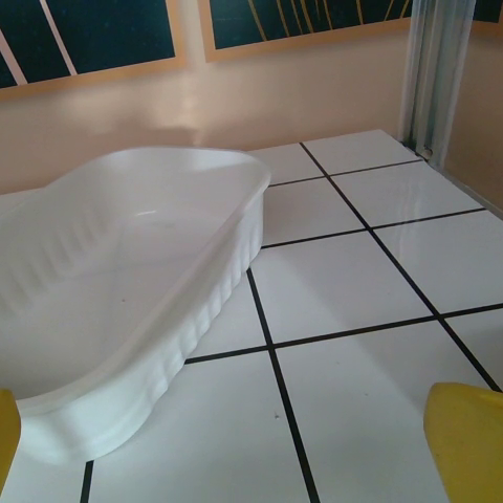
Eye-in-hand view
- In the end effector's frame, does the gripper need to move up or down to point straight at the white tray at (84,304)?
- down
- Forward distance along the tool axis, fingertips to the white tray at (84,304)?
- 18.1cm
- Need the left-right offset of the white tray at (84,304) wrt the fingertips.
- 9.2cm left
